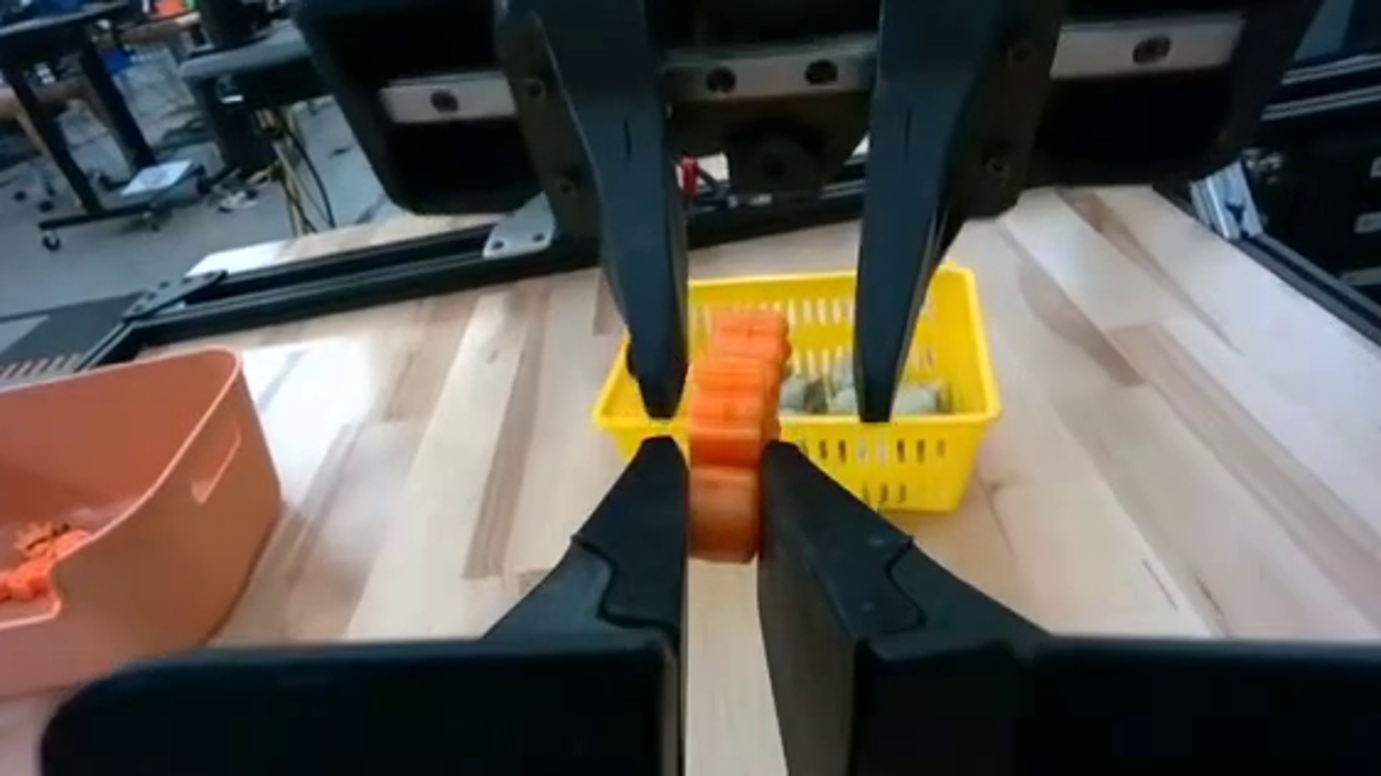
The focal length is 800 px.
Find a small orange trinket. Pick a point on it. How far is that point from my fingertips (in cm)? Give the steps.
Where the fingertips would meet: at (722, 480), depth ≈ 11.0 cm
Small orange trinket: at (731, 438), depth ≈ 10.1 cm
Forward = object depth − fingertip depth = 10.1 − 11.0 = -0.9 cm
Right of the fingertips ≈ 0.0 cm
Down from the fingertips ≈ -0.7 cm
Distance = √(forward² + right² + down²) = √((-0.9)² + 0.0² + (-0.7)²) = 1.1 cm
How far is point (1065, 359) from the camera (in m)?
0.377
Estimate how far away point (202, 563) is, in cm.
32.4
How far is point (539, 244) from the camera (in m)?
0.568
